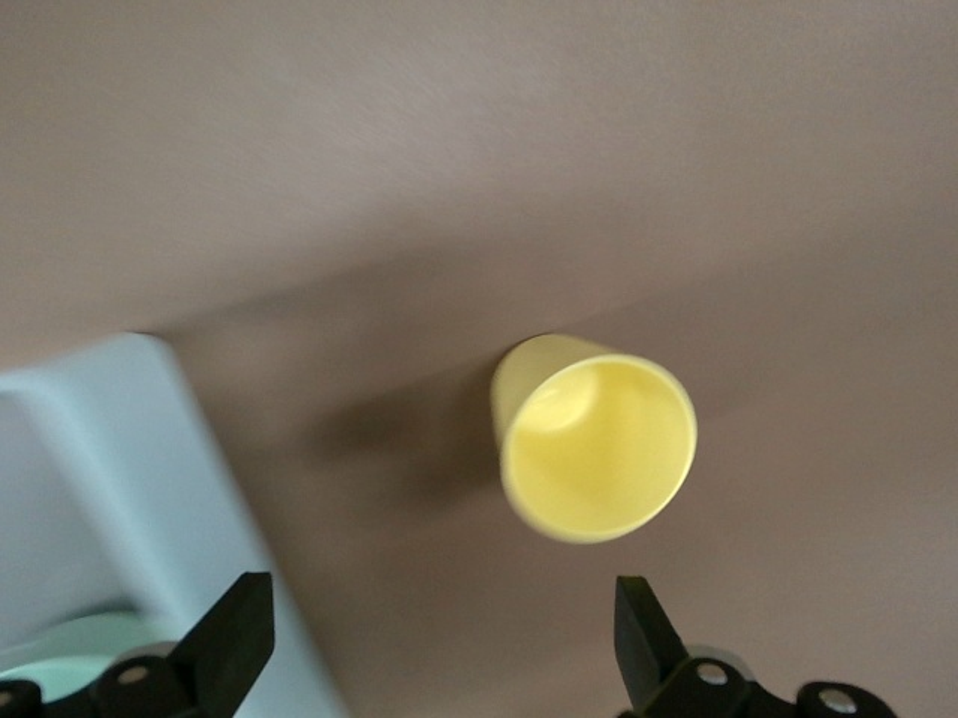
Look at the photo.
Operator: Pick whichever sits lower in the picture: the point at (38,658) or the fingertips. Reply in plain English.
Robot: In the picture, the point at (38,658) appears lower than the fingertips.
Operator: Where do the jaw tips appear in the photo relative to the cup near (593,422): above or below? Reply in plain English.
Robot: In the photo, the jaw tips are below the cup near (593,422).
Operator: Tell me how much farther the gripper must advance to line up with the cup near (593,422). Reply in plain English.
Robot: Approx. 13 cm.
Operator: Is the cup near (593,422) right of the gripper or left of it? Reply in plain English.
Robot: Should be right.
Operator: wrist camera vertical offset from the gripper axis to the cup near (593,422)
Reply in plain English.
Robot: 2 cm up.
